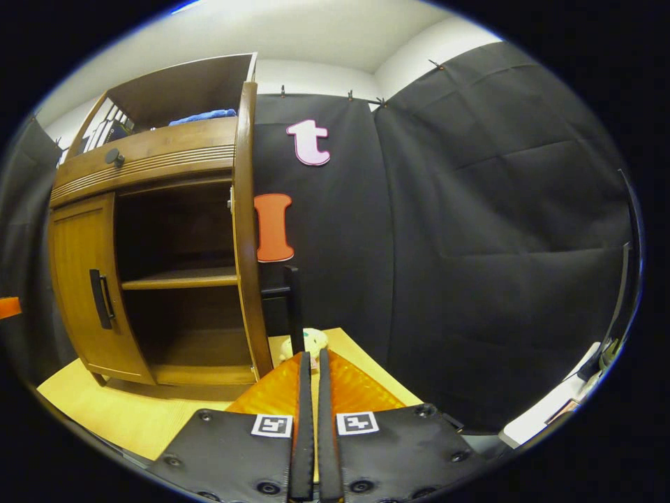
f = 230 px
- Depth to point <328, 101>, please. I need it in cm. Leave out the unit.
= 105.0
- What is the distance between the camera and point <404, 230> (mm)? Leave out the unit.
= 1024
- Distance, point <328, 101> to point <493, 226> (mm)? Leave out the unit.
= 1151
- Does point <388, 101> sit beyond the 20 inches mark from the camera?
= yes
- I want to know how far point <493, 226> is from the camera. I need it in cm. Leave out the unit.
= 60.9
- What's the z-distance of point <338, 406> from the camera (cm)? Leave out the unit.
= 7.2
